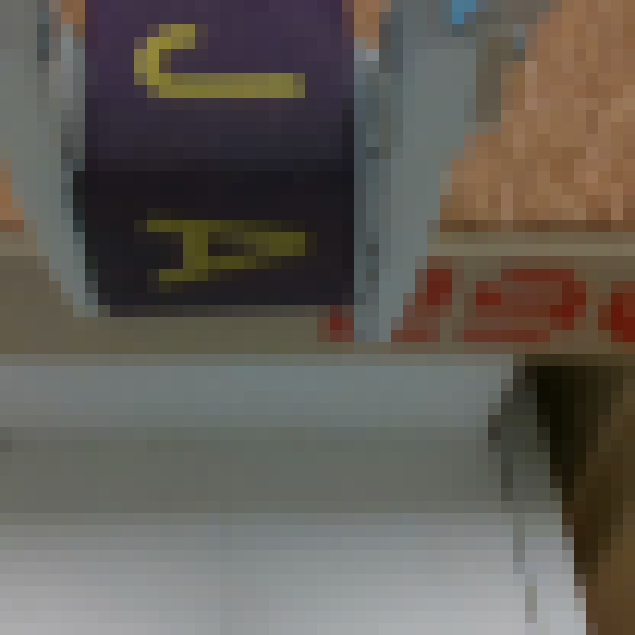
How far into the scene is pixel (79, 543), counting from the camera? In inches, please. approximately 11.9 in
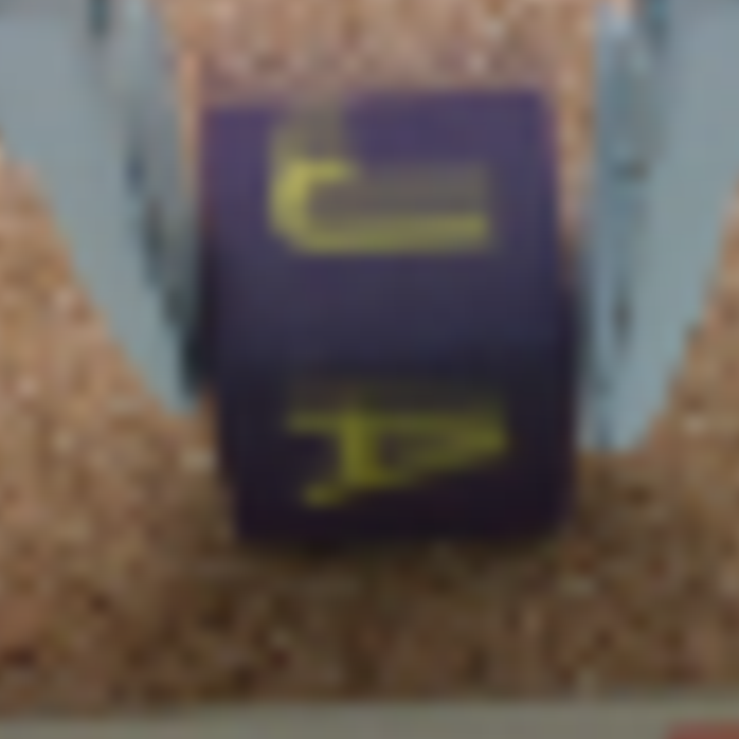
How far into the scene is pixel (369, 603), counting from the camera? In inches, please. approximately 7.6 in
